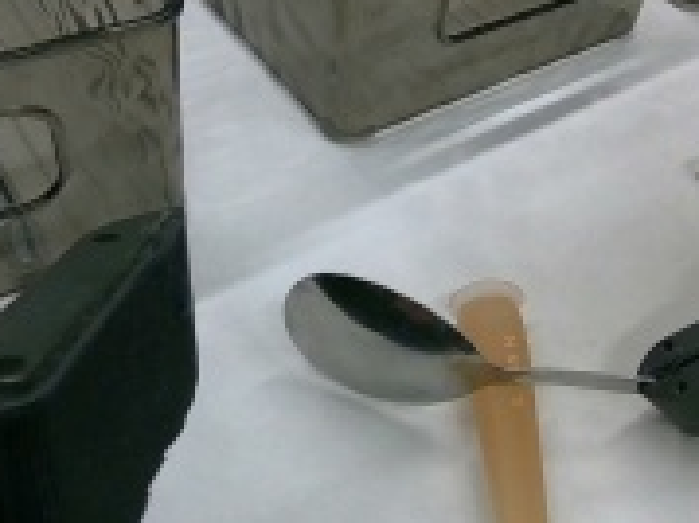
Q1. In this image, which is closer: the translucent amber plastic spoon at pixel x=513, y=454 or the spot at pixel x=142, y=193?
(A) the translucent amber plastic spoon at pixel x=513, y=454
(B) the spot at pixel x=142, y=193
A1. (A)

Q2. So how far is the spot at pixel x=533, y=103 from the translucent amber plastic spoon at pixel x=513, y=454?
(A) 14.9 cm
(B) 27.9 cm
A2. (A)

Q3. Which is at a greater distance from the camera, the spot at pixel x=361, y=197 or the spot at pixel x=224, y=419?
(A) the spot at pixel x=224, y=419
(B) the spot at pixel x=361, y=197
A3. (B)

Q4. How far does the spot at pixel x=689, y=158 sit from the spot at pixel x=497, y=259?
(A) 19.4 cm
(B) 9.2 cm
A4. (B)

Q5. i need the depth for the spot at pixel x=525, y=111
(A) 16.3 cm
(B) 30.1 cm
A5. (B)

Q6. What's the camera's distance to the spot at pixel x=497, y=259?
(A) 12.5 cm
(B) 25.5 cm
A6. (B)

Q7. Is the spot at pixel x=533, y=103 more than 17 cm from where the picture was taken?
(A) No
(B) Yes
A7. (B)

